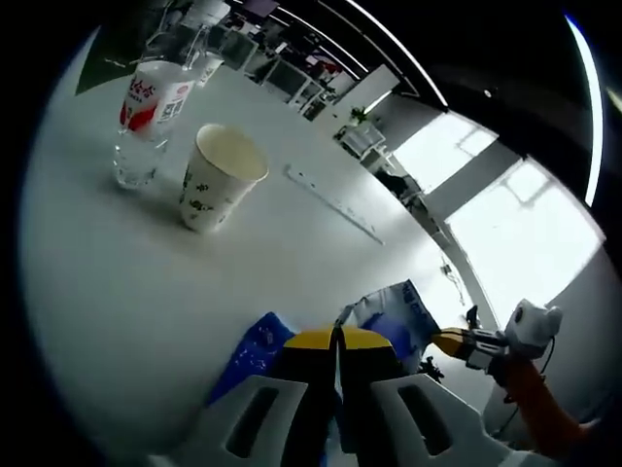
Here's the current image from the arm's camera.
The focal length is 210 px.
Compute the depth of the paper cup seen at [216, 177] in camera coordinates. Tell me briefly.
=> 0.4 feet.
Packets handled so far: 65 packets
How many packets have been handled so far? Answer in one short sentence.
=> So far, 65 packets have been handled.
Determine whether the spot seen at [249, 352] is located at a distance greater than 1 foot from the camera. Reply YES or NO.
=> NO.
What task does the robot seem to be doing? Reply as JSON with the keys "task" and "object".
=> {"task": "handling a packet on the table with the grippers", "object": "blue and silver packet"}
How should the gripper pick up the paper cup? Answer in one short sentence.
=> Grip it gently around the sides and keep it upright so it doesn't get crushed or tip over.
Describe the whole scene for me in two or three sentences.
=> A gripper with yellow tips reaches over a white table that holds a clear bottle, a patterned paper cup, a long thin strip and some blue packaging. A second robot arm with a yellow-tipped gripper is at a blue and silver packet on the right. Behind the table is an office-like room with bright windows and ceiling lights.
